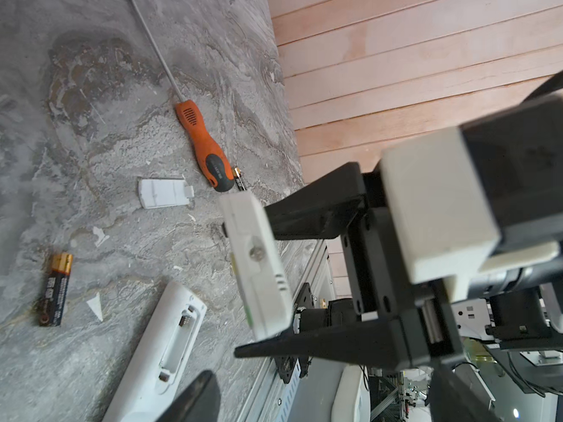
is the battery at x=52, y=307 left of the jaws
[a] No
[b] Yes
[b]
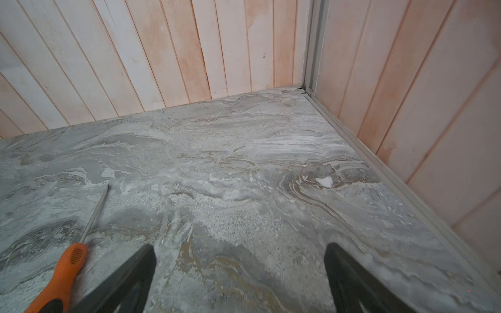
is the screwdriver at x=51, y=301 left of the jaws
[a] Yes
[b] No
[a]
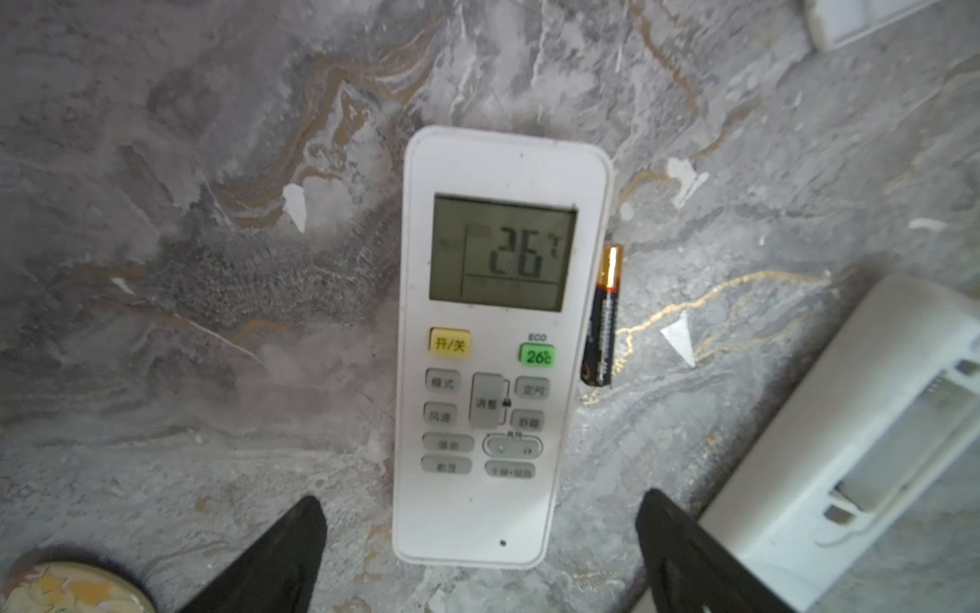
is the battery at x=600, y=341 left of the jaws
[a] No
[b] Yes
[a]
